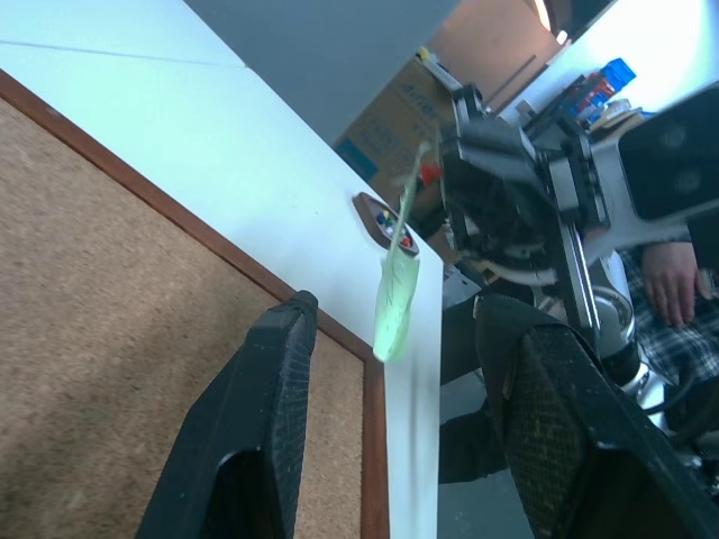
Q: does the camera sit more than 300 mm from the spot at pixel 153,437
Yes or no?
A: No.
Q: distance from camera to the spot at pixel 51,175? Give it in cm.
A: 21.0 cm.
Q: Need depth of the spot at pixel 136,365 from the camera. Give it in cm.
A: 17.8 cm.
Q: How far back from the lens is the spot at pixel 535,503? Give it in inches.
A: 2.8 in.
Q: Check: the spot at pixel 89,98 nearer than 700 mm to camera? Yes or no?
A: Yes.
